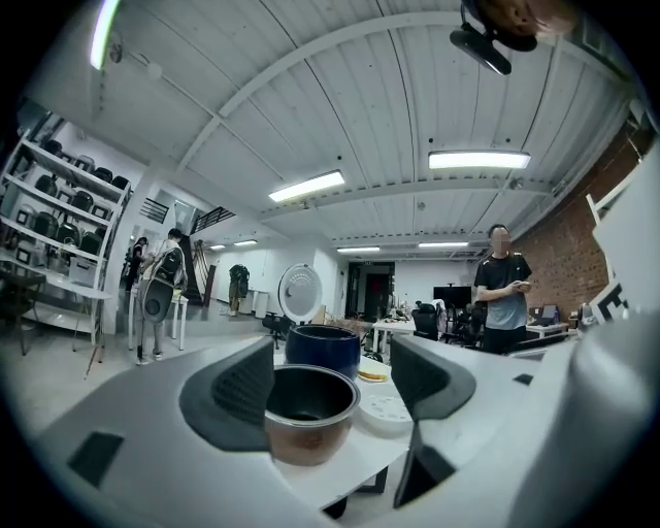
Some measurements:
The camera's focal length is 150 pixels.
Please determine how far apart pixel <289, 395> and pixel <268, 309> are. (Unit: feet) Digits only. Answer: 13.8
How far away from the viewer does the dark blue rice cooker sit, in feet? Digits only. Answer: 1.4
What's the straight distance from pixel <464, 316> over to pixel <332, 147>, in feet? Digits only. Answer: 15.3
